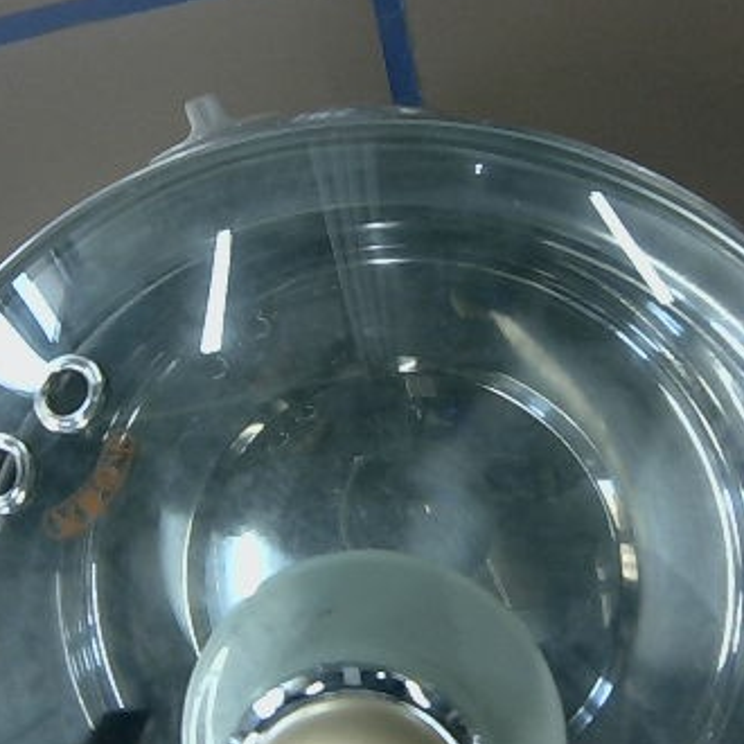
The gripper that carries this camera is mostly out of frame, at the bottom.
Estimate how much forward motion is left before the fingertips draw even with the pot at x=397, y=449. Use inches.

5.5in

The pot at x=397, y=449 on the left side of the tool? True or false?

true

